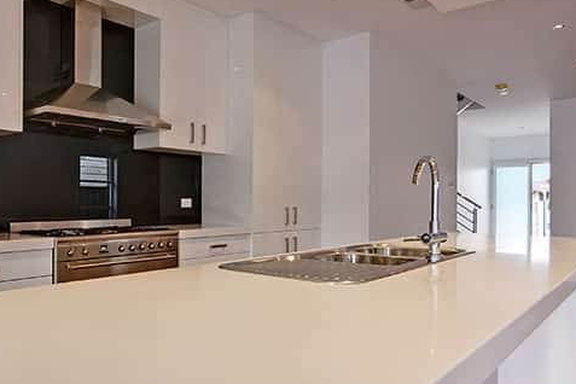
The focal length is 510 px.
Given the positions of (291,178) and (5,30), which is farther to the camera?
(291,178)

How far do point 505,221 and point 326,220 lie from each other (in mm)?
8404

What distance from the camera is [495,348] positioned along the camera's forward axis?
80cm

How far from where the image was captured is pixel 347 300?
1070mm

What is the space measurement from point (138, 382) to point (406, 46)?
4.55 m

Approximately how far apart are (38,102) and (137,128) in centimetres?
66

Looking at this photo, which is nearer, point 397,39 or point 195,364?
point 195,364

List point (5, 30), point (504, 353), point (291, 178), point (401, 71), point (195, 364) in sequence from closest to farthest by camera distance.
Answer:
point (195, 364) < point (504, 353) < point (5, 30) < point (291, 178) < point (401, 71)

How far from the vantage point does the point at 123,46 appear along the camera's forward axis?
3.47 metres

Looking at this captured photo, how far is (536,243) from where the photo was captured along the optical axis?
2.43m

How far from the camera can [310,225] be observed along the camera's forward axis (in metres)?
4.22

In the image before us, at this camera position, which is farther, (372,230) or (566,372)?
(372,230)

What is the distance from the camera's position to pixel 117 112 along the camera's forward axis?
292 centimetres

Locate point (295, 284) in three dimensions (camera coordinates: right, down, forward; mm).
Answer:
(15, 226, 1255)

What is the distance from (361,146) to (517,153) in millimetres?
8145

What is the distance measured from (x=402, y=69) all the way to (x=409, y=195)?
1.15 metres

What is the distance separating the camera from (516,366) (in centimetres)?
214

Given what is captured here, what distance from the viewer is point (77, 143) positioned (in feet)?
10.4

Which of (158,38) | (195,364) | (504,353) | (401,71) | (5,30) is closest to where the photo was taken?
(195,364)

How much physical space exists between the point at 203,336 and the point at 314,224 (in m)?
3.52

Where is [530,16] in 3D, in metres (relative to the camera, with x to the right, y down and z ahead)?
(1.79, -1.30, 3.96)

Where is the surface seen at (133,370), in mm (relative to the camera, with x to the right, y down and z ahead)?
(-185, 213, 599)

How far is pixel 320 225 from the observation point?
4.34 m
